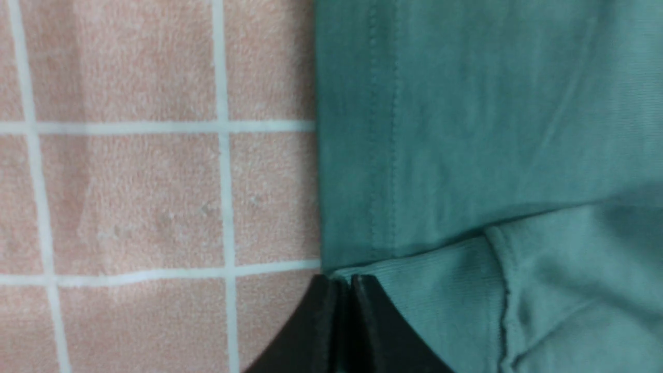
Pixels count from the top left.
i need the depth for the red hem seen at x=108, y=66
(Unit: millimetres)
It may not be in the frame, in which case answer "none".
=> none
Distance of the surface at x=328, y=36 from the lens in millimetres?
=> About 120 mm.
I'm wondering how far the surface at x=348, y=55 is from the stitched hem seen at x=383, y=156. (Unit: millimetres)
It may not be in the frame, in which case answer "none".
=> About 29 mm.
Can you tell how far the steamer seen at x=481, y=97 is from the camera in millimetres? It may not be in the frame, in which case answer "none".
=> none
